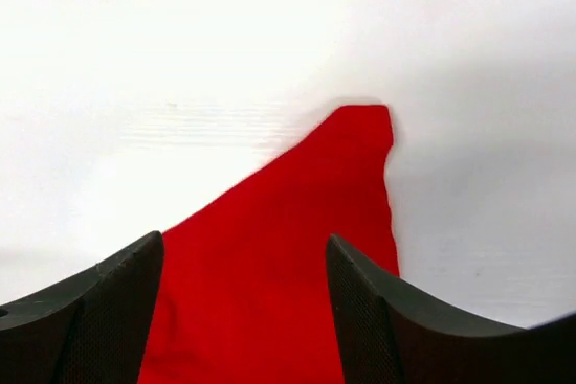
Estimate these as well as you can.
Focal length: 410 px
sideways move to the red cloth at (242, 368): Left by 0.2in.
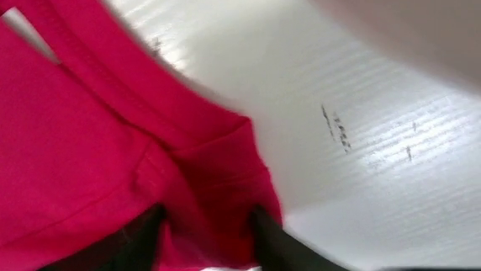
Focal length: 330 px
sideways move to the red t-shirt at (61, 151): Left by 2.5in.
